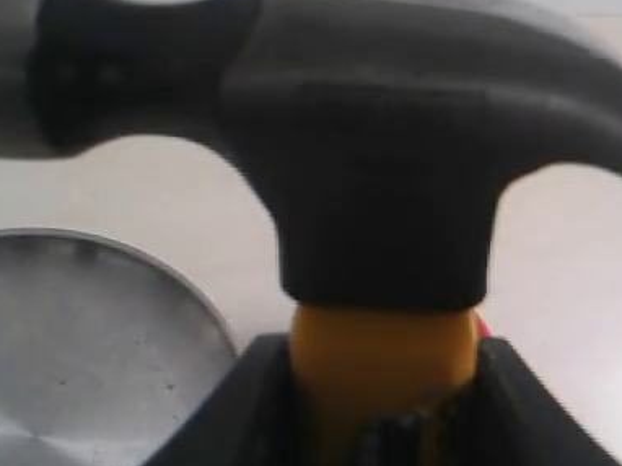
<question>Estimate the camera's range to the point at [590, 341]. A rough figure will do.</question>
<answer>About 55 cm.</answer>
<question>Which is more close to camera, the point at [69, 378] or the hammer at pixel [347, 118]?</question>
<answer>Closer: the hammer at pixel [347, 118]</answer>
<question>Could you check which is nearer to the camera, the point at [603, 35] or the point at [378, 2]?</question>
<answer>The point at [378, 2] is the nearer one.</answer>
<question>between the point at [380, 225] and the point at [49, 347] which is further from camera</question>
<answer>I think the point at [49, 347].</answer>
